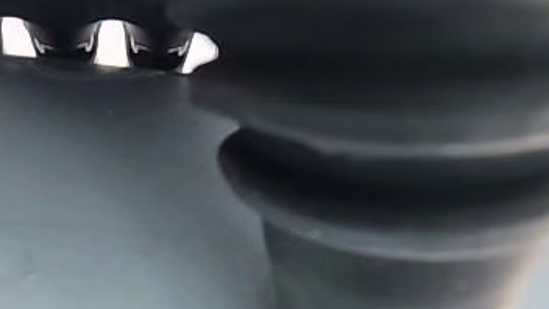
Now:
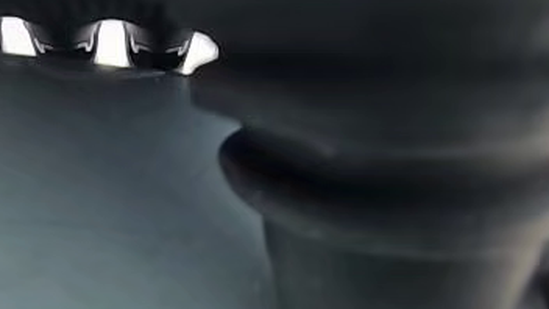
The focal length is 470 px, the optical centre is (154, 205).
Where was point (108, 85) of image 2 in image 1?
on the gripper
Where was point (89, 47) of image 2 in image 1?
on the gripper
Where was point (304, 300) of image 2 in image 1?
on the gripper
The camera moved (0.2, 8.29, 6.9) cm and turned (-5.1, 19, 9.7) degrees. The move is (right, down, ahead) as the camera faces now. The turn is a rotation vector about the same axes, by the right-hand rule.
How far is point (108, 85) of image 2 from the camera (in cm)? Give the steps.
In image 1: it moves with the camera, so can't triangulate
Estimated depth ≈ 9.1 cm
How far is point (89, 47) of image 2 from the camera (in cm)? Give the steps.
In image 1: it moves with the camera, so can't triangulate
Estimated depth ≈ 10.6 cm
